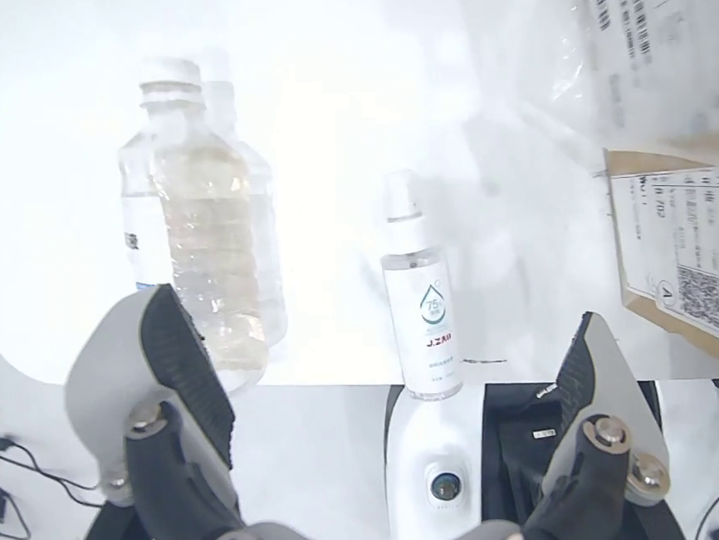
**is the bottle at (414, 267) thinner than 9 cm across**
yes

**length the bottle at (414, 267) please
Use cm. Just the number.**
14.0

